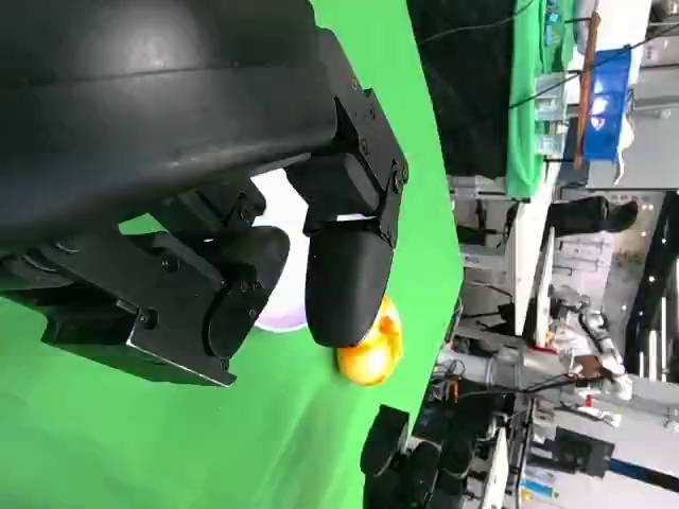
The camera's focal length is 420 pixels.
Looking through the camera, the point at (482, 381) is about 2.85 metres away.
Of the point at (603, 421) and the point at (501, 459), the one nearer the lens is the point at (501, 459).
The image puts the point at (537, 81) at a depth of 0.87 metres.
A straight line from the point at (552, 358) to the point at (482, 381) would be 0.47 metres long.
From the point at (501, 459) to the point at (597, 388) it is 0.82 metres.
